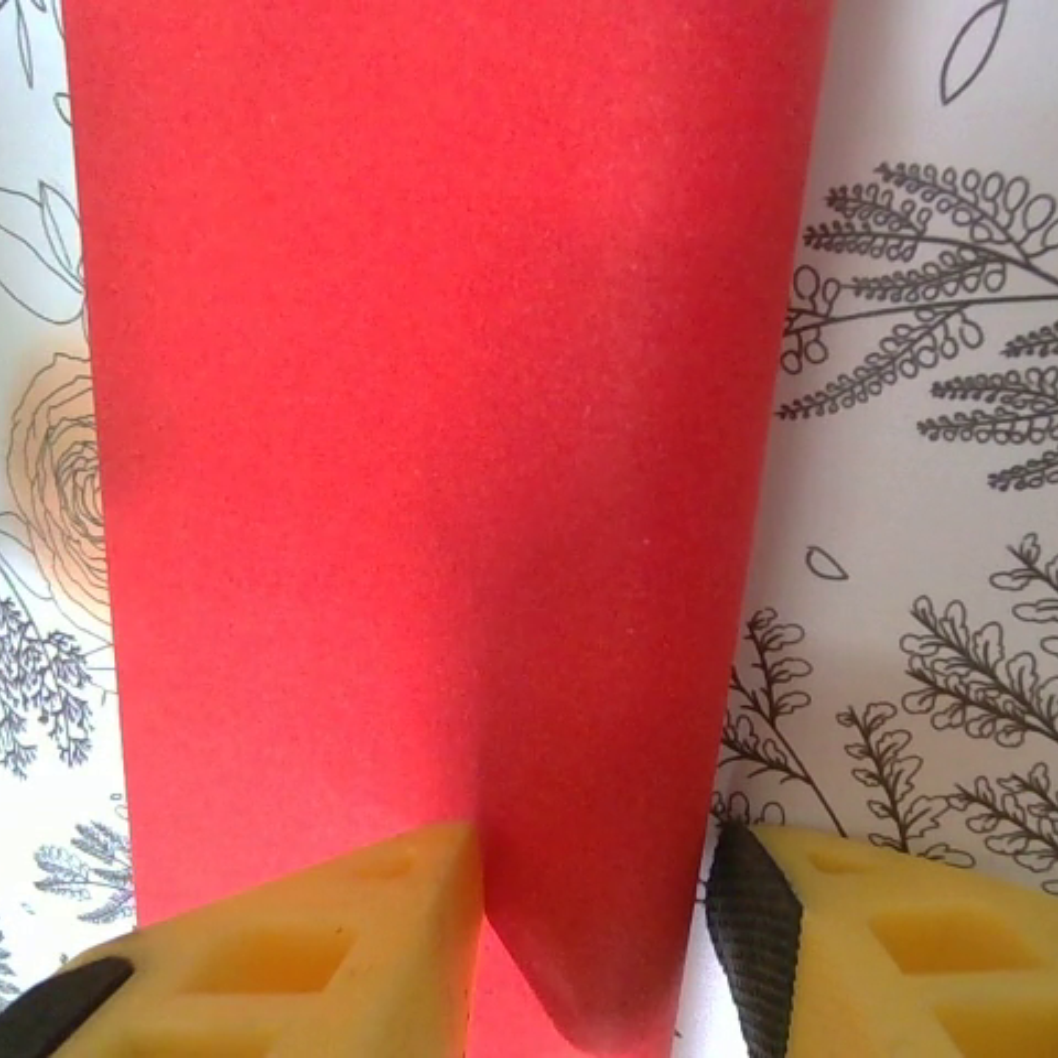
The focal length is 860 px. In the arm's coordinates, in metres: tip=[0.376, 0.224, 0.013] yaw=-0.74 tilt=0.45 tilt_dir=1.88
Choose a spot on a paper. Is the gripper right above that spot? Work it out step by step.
Paper: at (424, 397)
Where the gripper would land: (616, 856)
Error right in the image: about -0.020 m
Error up in the image: about 0.050 m
Image right, in the arm's axes = (cos(yaw), sin(yaw)) = (cos(-0.74), sin(-0.74)) = (0.738, -0.674)
Image up, in the arm's axes = (-sin(yaw), cos(yaw)) = (0.674, 0.738)
Move = error right * image right + error up * image up = -0.020 * (0.738, -0.674) + 0.050 * (0.674, 0.738) = (0.019, 0.050) m
New position = tip + move = (0.376, 0.224) + (0.019, 0.050) = (0.395, 0.274) m
Distance to move = sqrt(0.019^2 + 0.050^2) = 0.053 m
Lined up (within 0.02 m)? 0.053 >= 0.02, so no
